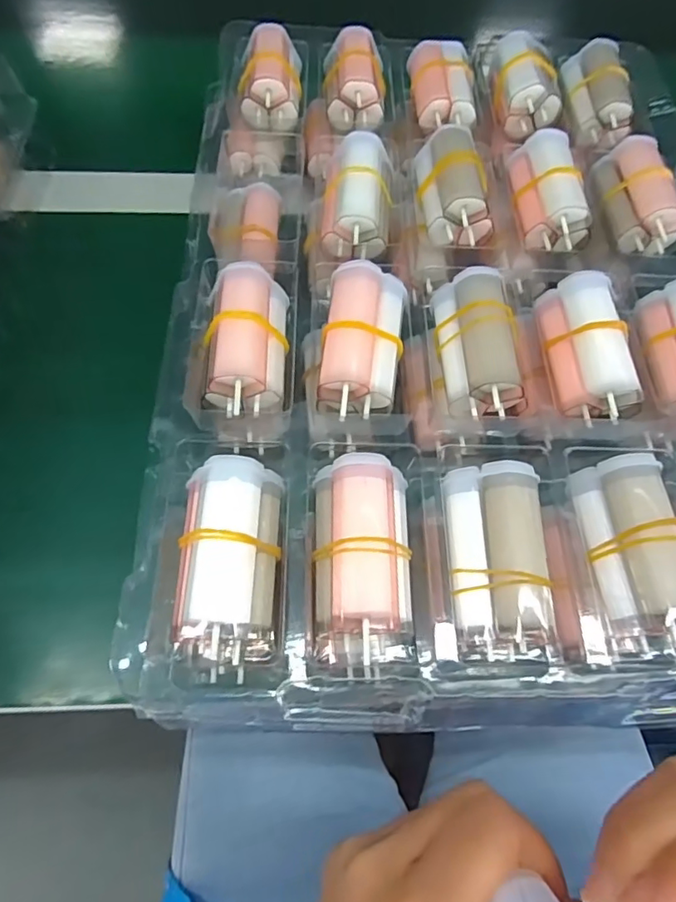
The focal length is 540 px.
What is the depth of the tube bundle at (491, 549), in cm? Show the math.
Endpoints: (489, 462), (511, 661)
Actual span ~ 7.6 cm
Span in the image = sqrt((511 - 489)**2 + (661 - 462)**2) = 200 px
Distance = focal length * actual span / span in the image = 540 * 7.6 / 200 = 20.5 cm
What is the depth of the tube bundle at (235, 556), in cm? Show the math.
Endpoints: (232, 454), (223, 684)
Actual span ~ 8.3 cm
Span in the image = sqrt((232 - 223)**2 + (684 - 454)**2) = 230 px
Distance = focal length * actual span / span in the image = 540 * 8.3 / 230 = 19.5 cm
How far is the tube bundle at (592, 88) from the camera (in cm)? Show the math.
Endpoints: (588, 42), (608, 150)
Actual span ~ 6.9 cm
Span in the image = sqrt((608 - 588)**2 + (150 - 42)**2) = 110 px
Distance = focal length * actual span / span in the image = 540 * 6.9 / 110 = 33.9 cm
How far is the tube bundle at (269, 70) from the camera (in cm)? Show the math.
Endpoints: (269, 23), (269, 131)
Actual span ~ 6.7 cm
Span in the image = 131 - 23 = 108 px
Distance = focal length * actual span / span in the image = 540 * 6.7 / 108 = 33.5 cm
